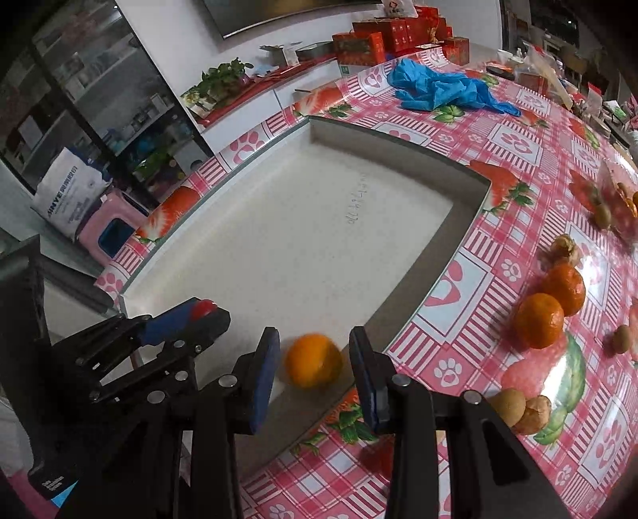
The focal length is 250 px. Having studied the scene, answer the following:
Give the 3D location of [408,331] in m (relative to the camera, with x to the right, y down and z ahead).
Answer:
(0.063, 0.039, 0.149)

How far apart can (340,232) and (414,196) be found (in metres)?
0.073

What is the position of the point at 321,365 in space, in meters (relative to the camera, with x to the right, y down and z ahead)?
(0.005, 0.051, 0.128)

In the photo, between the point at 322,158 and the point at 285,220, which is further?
the point at 322,158

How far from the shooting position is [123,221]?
2.756ft

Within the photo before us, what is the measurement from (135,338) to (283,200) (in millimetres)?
177

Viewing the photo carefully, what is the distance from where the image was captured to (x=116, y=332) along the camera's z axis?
0.124 metres

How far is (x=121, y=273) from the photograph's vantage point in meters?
0.232

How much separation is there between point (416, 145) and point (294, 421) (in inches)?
9.26

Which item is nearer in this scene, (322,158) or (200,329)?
(200,329)

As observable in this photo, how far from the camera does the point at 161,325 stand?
0.147m

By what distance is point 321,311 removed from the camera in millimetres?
169

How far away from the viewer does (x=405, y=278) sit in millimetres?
163

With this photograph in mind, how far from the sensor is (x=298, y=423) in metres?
0.138

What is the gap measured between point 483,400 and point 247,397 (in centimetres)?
8.1

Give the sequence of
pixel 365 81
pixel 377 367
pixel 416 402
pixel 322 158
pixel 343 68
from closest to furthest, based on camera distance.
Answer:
pixel 416 402, pixel 377 367, pixel 322 158, pixel 365 81, pixel 343 68

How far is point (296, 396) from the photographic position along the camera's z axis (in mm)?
146

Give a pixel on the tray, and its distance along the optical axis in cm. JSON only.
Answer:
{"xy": [459, 224], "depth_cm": 16.9}
